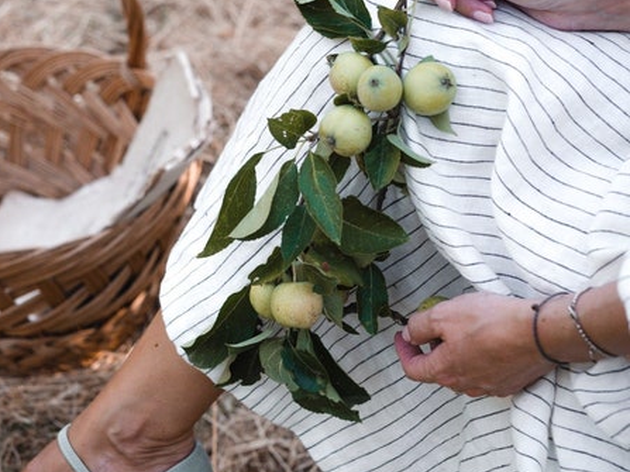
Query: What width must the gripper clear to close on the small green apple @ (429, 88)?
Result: about 4 centimeters
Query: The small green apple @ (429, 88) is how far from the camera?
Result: about 107 centimeters
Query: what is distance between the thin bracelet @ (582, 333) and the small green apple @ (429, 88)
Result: about 20 centimeters
